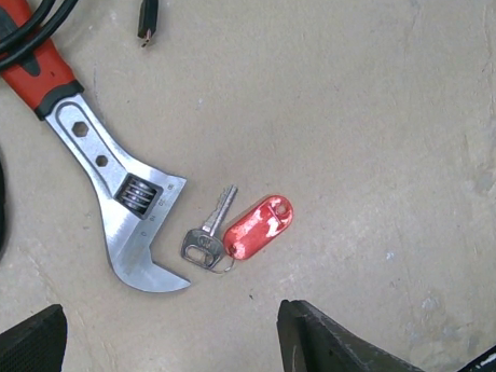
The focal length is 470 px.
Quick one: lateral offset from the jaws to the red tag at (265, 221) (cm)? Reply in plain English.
For the fingers to line up with the red tag at (265, 221), the hand should shift 4.5 centimetres right.
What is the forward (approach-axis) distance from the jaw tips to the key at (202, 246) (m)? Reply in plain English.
Counting only the direction the gripper points, the key at (202, 246) is ahead of the jaw tips by 0.097 metres.
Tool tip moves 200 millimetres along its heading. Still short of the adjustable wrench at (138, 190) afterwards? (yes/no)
no
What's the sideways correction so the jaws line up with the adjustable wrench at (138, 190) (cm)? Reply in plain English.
The lateral shift required before the jaws line up with the adjustable wrench at (138, 190) is 2.8 centimetres left.
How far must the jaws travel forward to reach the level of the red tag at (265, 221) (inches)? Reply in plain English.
The remaining forward travel before the fingers are even with the red tag at (265, 221) is 4.3 inches.
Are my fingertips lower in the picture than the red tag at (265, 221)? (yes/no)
Yes.
